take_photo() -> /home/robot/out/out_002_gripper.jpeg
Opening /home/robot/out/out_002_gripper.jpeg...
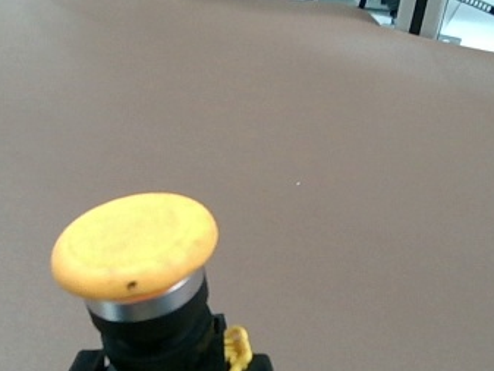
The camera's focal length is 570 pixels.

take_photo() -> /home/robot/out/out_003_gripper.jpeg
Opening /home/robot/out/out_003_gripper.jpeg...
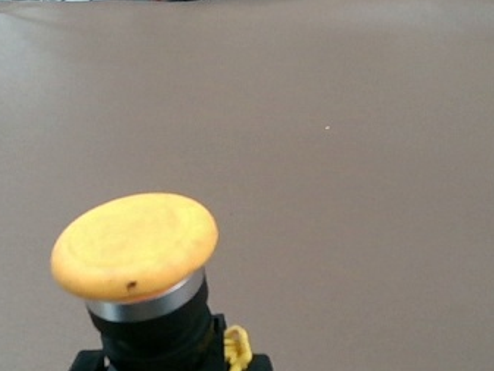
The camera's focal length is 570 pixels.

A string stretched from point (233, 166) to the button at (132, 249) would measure 203 mm.
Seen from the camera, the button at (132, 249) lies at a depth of 122 mm.
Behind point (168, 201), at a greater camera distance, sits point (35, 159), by 212 mm.
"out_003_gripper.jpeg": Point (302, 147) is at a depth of 336 mm.
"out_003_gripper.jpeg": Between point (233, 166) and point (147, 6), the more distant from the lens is point (147, 6).
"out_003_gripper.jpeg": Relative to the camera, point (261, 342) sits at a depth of 208 mm.
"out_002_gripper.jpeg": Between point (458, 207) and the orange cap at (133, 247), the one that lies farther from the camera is point (458, 207).
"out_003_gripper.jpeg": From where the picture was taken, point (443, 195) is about 283 mm away.
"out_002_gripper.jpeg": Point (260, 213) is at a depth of 357 mm.
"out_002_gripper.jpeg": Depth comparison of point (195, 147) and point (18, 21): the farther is point (18, 21).
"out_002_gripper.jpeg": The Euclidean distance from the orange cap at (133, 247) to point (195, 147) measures 291 mm.
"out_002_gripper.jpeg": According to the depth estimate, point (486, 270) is 328 mm from the camera.
